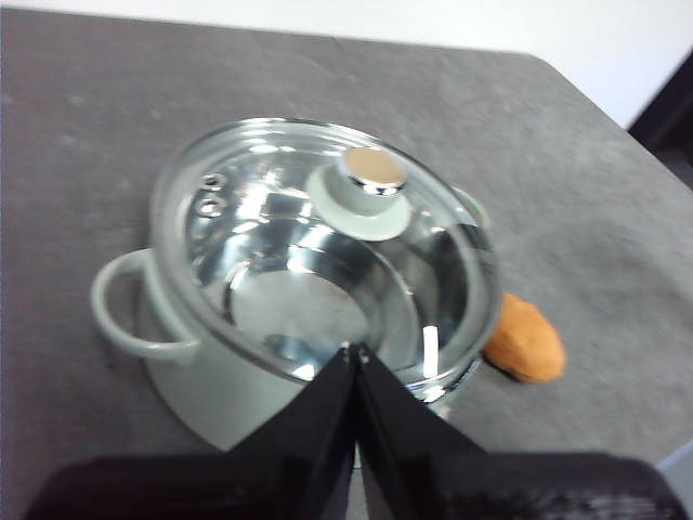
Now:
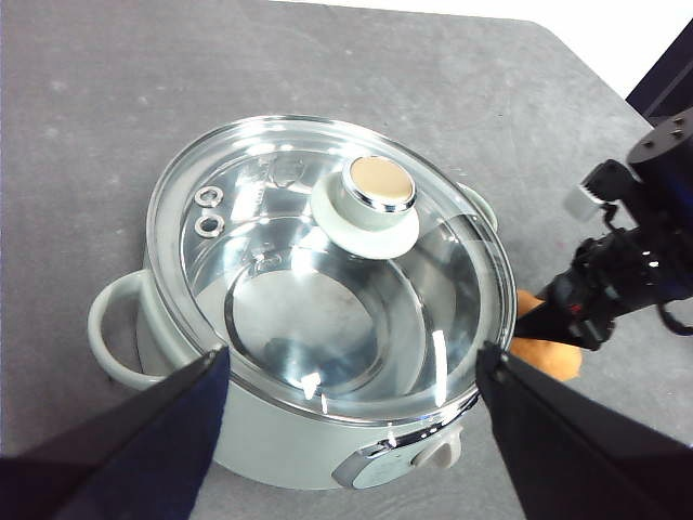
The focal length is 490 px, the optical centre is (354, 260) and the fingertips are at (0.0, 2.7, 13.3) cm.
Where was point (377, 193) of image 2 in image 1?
[370, 178]
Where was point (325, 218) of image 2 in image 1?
[321, 205]
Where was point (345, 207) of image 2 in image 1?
[340, 194]
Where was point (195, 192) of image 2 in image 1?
[200, 181]
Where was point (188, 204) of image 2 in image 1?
[193, 191]
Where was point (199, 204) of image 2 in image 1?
[204, 192]
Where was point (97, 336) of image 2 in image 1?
[101, 306]
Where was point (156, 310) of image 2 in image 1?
[157, 284]
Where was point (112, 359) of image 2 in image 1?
[114, 326]
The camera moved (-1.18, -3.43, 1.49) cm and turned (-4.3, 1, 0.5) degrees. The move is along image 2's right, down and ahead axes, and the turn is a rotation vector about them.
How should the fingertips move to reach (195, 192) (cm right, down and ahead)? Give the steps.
In image 1: (200, 181)
Lens distortion: small
With the camera's turn undone = (200, 181) rotated by (4.3, -1, -0.5) degrees = (187, 144)
Parallax in y = 144 - 192 = -48 px
Pixels from centre = 144 - 260 = -116 px
Depth = (focal length * move down - pixels from centre * move ahead) / parallax = (490 * (-3.43) - (-116) * 1.49) / (-48) = (-1680.7 - (-172.84)) / (-48) = -1507.86 / (-48) = 31.4 cm
Right of the camera = (x - centre x) * depth / focal length = (195 - 354) * 31.4 / 490 = -10.2 cm
Down from the camera = (y - centre y) * depth / focal length = (192 - 260) * 31.4 / 490 = -4.4 cm
Offset = (right, down, depth) - fingertips = (-10.2, -4.4, 31.4) - (0.0, 2.7, 13.3) = (-10.2, -7.1, 18.1) cm
Is that point where the fingertips would close? no
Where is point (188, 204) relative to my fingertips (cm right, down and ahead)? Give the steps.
In image 1: (193, 191)
Lens distortion: small
With the camera's turn undone = (193, 191) rotated by (4.3, -1, -0.5) degrees = (180, 154)
Parallax in y = 154 - 204 = -50 px
Pixels from centre = 154 - 260 = -106 px
Depth = (focal length * move down - pixels from centre * move ahead) / parallax = (490 * (-3.43) - (-106) * 1.49) / (-50) = (-1680.7 - (-157.94)) / (-50) = -1522.76 / (-50) = 30.5 cm
Right of the camera = (x - centre x) * depth / focal length = (188 - 354) * 30.5 / 490 = -10.3 cm
Down from the camera = (y - centre y) * depth / focal length = (204 - 260) * 30.5 / 490 = -3.5 cm
Offset = (right, down, depth) - fingertips = (-10.3, -3.5, 30.5) - (0.0, 2.7, 13.3) = (-10.3, -6.2, 17.2) cm
Is that point where the fingertips would close? no
